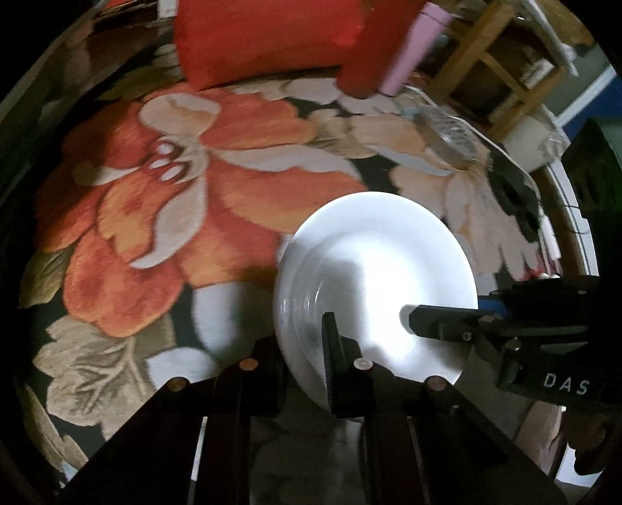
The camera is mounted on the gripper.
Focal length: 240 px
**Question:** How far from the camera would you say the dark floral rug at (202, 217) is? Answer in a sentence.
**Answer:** From where the picture was taken, the dark floral rug at (202, 217) is about 0.186 metres away.

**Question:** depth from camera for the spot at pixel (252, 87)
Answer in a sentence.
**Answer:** From the lens, the spot at pixel (252, 87) is about 0.264 metres away.

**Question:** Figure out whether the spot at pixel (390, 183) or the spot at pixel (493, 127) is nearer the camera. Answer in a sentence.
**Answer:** Between the spot at pixel (493, 127) and the spot at pixel (390, 183), the one more in the foreground is the spot at pixel (390, 183).

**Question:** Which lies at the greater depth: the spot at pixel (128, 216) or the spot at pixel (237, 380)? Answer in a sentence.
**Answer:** Of the spot at pixel (128, 216) and the spot at pixel (237, 380), the one farther from the camera is the spot at pixel (128, 216).

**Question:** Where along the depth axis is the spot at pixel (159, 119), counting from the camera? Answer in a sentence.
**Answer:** Seen from the camera, the spot at pixel (159, 119) lies at a depth of 0.204 metres.

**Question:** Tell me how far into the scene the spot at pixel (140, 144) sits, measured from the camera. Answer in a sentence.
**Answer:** Seen from the camera, the spot at pixel (140, 144) lies at a depth of 0.188 metres.

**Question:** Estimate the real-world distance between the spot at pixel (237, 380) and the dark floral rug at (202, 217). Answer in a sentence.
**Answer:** A string stretched from the spot at pixel (237, 380) to the dark floral rug at (202, 217) would measure 0.154 metres.

